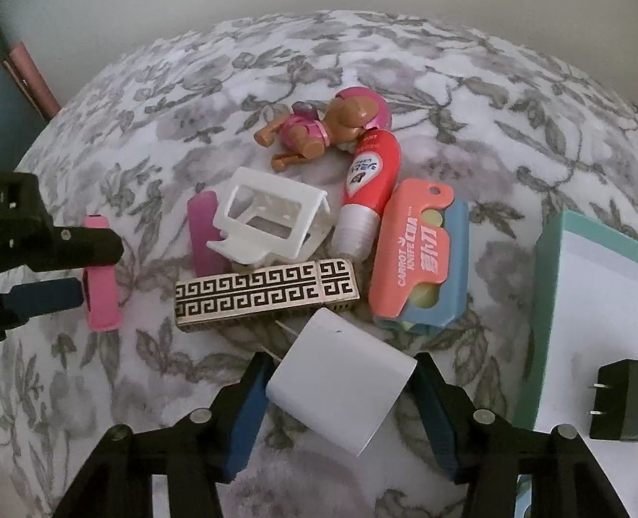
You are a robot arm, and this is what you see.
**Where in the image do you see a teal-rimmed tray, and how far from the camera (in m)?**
x=547, y=278, 0.102 m

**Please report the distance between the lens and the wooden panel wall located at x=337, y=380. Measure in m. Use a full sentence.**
There isn't a wooden panel wall in this view.

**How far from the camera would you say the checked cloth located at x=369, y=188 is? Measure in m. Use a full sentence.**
This photo doesn't show any checked cloth.

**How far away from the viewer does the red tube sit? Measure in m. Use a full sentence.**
The z-distance from the camera to the red tube is 0.138 m.

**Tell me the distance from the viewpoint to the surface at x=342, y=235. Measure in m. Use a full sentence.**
Relative to the camera, the surface at x=342, y=235 sits at a depth of 0.136 m.

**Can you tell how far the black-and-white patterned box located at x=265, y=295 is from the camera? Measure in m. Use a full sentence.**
The distance between the lens and the black-and-white patterned box located at x=265, y=295 is 0.120 m.

